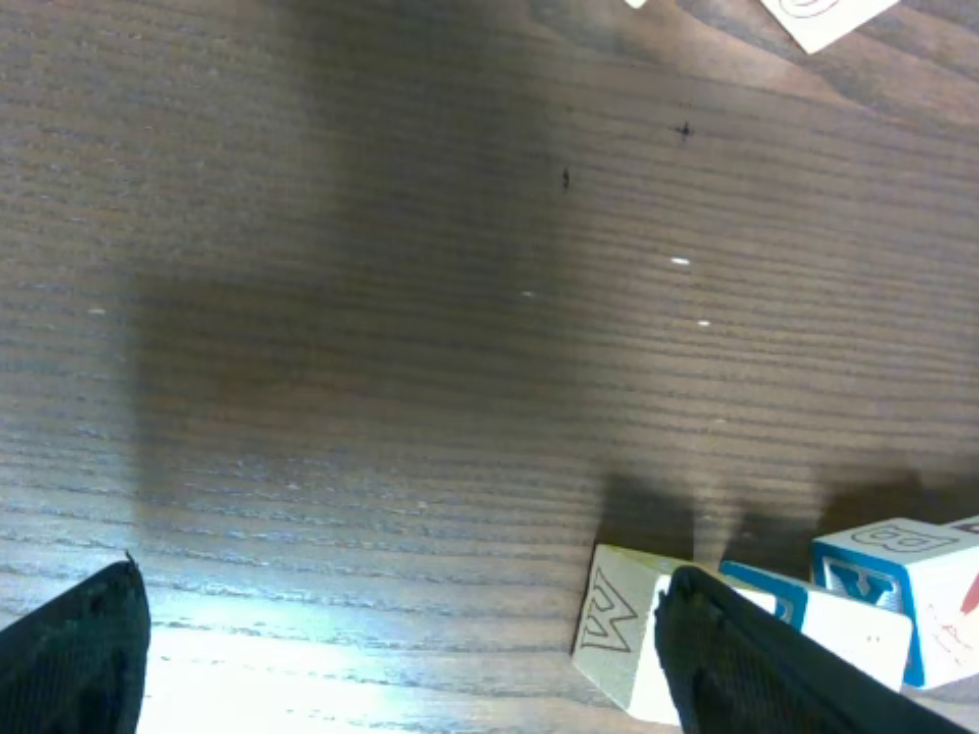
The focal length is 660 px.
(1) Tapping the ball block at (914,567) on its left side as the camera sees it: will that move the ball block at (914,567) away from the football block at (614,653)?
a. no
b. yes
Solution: b. yes
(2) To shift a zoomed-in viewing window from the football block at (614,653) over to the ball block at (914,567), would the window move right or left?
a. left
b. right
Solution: b. right
